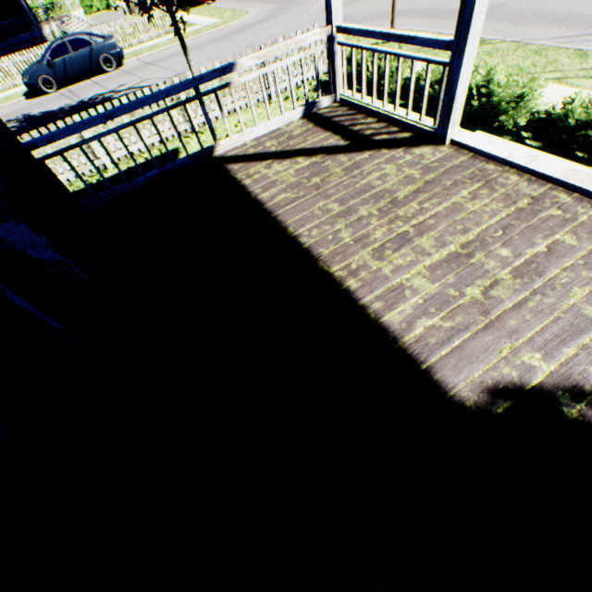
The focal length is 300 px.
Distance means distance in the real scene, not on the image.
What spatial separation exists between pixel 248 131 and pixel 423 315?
4.41m

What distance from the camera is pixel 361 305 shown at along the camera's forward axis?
2695 millimetres

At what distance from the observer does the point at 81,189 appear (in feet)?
24.5

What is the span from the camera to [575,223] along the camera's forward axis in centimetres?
284

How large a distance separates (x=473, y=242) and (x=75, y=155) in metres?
9.00

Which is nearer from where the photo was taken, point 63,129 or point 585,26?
point 63,129

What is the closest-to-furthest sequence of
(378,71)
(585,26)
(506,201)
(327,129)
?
(506,201) → (327,129) → (378,71) → (585,26)

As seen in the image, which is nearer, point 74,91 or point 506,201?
point 506,201

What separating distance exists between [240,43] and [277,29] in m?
2.03

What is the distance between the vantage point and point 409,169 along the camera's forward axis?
3.84 metres

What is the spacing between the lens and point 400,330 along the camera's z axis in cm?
247

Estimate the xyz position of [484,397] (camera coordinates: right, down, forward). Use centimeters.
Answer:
(131, 70, 206)

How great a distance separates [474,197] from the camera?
3305 millimetres

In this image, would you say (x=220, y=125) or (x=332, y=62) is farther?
(x=220, y=125)

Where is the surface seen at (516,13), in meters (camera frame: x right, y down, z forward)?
(7.29, -9.34, 9.78)

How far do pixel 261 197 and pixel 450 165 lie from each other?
2.47m

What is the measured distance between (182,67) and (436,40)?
540 inches

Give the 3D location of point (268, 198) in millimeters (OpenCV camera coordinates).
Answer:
(-369, -1320, 4004)

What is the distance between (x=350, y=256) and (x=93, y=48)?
19.2m

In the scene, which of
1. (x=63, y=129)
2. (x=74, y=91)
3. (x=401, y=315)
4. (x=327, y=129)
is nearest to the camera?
(x=401, y=315)

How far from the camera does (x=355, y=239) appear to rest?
3232 mm

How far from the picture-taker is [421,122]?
14.0 feet

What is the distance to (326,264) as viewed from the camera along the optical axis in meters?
3.08
